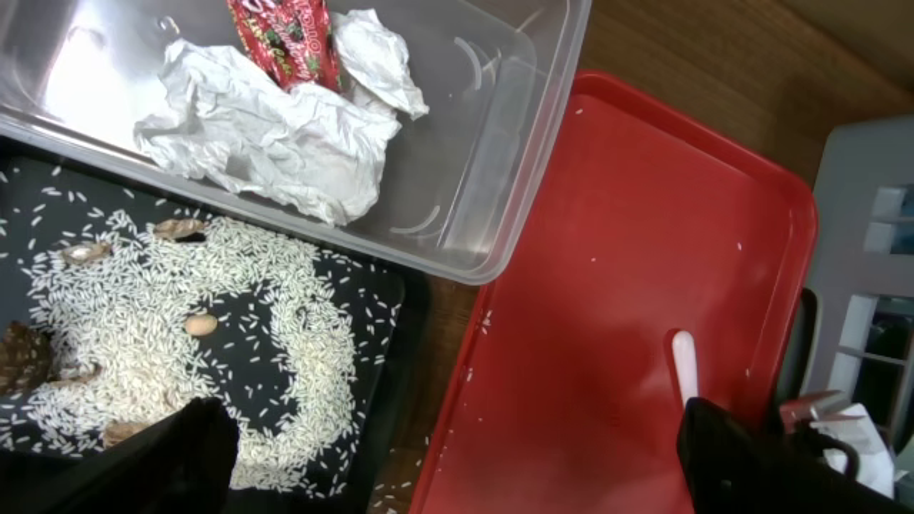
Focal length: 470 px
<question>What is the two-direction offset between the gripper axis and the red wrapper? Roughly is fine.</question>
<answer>Roughly 102 mm left and 76 mm up.</answer>
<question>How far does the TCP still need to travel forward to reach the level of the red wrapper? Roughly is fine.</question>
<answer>Something like 231 mm.</answer>
